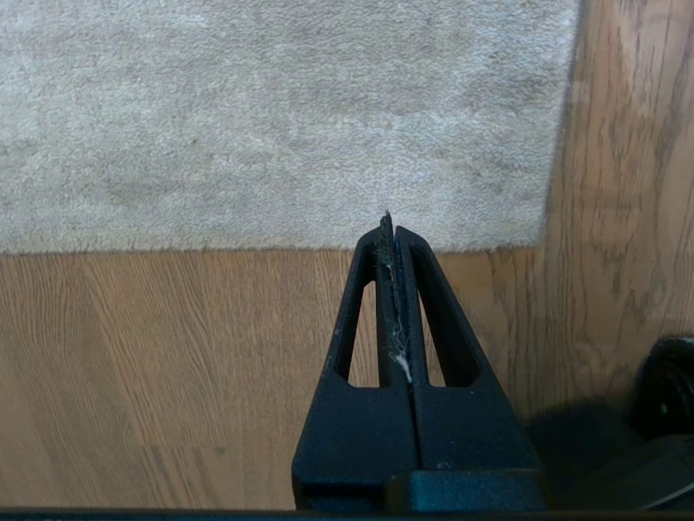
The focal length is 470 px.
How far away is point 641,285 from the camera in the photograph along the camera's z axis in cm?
49.2

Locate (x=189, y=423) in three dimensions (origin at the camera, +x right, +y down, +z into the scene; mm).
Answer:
(-206, 213, 603)

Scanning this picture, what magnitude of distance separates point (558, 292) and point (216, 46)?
42.0 centimetres

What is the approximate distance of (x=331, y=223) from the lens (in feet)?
1.53

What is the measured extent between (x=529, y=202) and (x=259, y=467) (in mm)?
482

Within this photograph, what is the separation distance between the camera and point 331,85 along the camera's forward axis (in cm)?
41.9

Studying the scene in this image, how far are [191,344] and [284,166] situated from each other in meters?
0.25

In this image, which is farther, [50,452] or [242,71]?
[50,452]

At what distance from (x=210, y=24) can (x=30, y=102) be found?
7.54 inches

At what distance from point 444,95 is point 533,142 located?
0.09 metres

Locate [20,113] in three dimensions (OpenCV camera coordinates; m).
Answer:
(-0.312, -0.140, 0.446)

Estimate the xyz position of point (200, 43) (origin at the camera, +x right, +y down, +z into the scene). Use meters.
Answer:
(-0.128, -0.190, 0.411)

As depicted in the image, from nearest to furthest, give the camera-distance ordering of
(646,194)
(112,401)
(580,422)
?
(646,194) < (580,422) < (112,401)

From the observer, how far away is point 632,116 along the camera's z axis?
0.42m

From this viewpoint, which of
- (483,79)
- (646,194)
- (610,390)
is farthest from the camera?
(610,390)

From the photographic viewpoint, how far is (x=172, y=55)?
1.364 feet

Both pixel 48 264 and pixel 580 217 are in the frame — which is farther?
pixel 48 264

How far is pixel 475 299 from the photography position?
0.51 m

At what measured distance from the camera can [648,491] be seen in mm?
322

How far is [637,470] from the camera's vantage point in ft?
1.10

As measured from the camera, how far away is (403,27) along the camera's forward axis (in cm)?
39.7

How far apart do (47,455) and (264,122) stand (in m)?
0.57

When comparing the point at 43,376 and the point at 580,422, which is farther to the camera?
the point at 43,376
